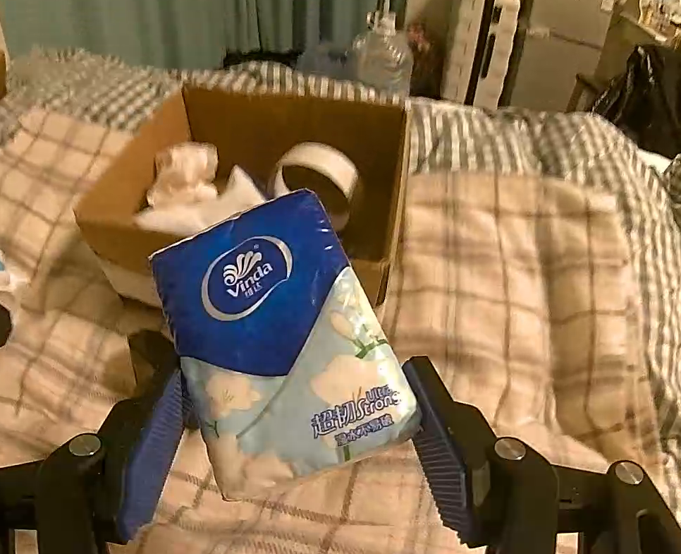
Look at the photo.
> depth from camera for the spot at pixel (x=32, y=173)
(A) 681 mm (B) 402 mm
B
> Which is at less depth: the spot at pixel (x=328, y=126) or the spot at pixel (x=1, y=283)?
(A) the spot at pixel (x=328, y=126) (B) the spot at pixel (x=1, y=283)
B
> Range to the spot at pixel (x=209, y=509)?
(A) 236 mm (B) 476 mm
A
